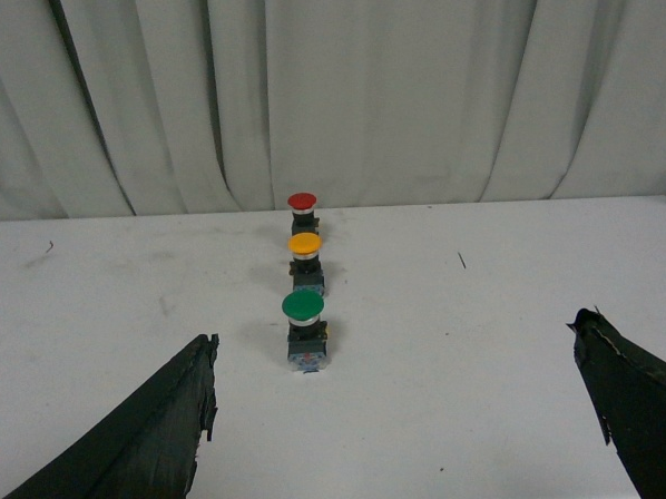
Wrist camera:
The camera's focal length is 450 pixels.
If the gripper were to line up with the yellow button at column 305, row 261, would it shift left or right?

Left

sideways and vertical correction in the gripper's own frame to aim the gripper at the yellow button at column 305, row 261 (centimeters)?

Left by 5.0 cm, then down by 20.1 cm

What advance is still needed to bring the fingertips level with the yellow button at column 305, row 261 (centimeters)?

33.9 cm

